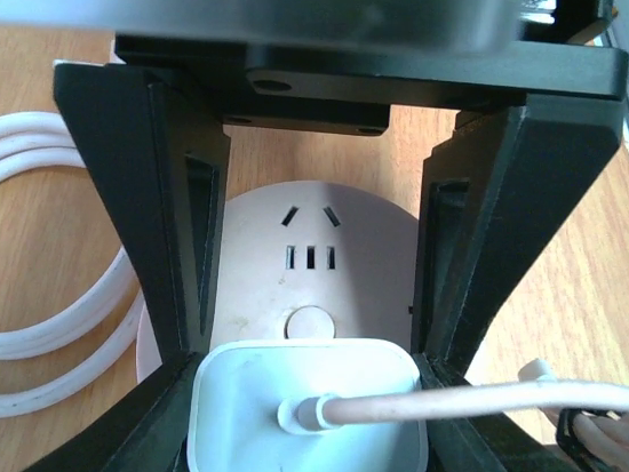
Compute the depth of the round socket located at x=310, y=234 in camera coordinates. 142 millimetres
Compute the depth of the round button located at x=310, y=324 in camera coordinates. 132 millimetres
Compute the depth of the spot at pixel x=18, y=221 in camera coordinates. 173 millimetres
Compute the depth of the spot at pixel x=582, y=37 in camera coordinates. 84 millimetres
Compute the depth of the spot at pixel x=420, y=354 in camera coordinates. 94 millimetres
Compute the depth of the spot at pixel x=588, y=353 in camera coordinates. 159 millimetres
